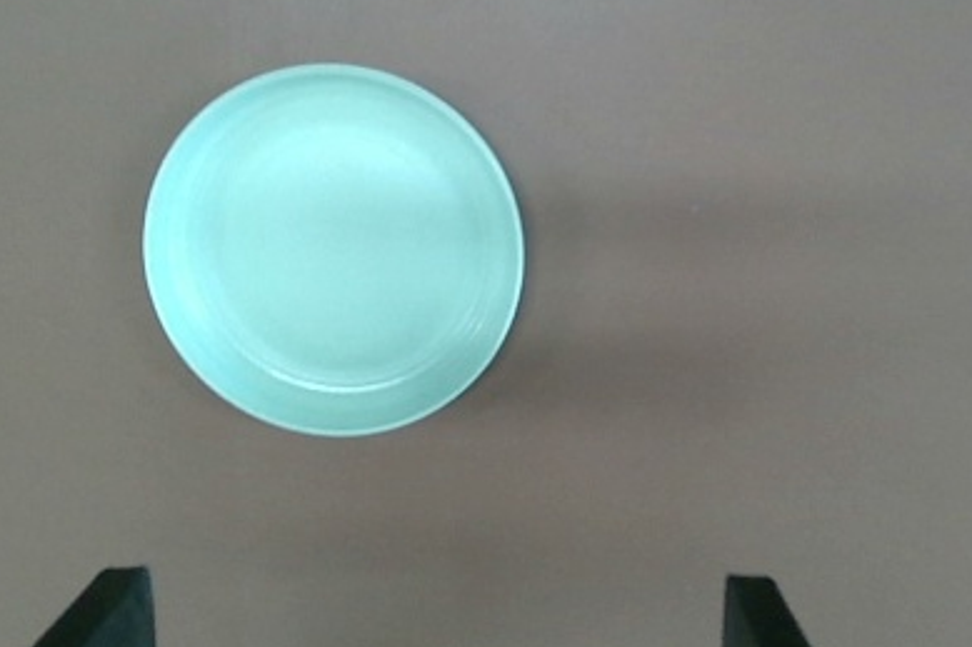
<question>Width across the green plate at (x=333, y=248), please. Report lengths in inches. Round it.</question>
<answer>8 in or so.</answer>
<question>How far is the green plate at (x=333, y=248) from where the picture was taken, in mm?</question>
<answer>I'd say 525 mm.</answer>
